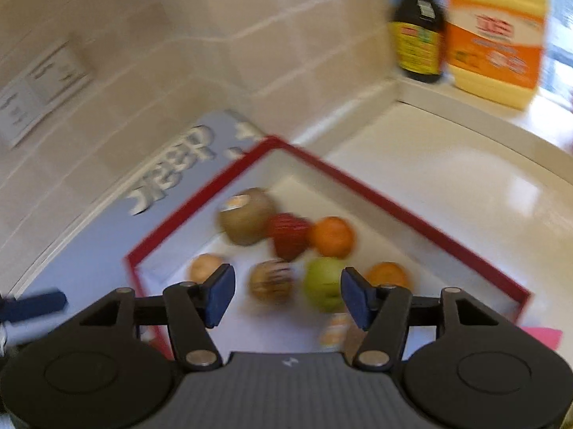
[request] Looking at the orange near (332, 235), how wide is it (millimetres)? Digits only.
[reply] 41
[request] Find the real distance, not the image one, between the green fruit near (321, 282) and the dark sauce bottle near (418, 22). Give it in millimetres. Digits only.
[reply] 365
